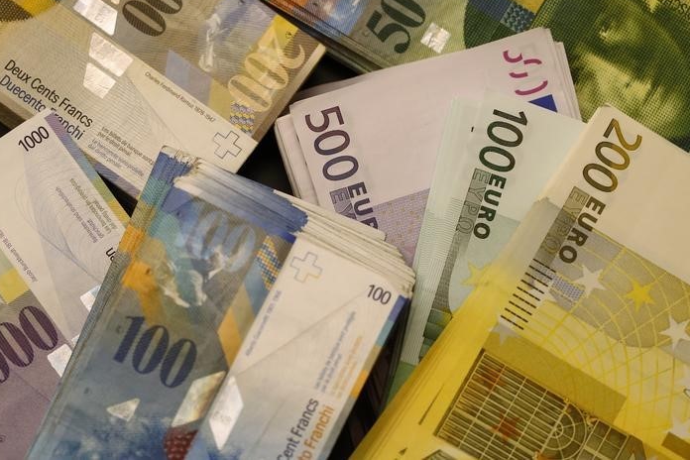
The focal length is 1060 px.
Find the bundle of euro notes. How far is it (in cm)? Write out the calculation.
Position in the image: (404, 129)
Opposite edges: (294, 188), (559, 49)
Size in the image = √((559 − 294)² + (188 − 49)²) = 299 px
Actual size ≈ 8.5 cm
Depth = focal length × actual size ÷ size in the image = 1060 × 8.5 ÷ 299 = 30.1 cm
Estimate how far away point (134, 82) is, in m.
0.298
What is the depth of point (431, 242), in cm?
29.0
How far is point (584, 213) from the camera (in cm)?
27.7
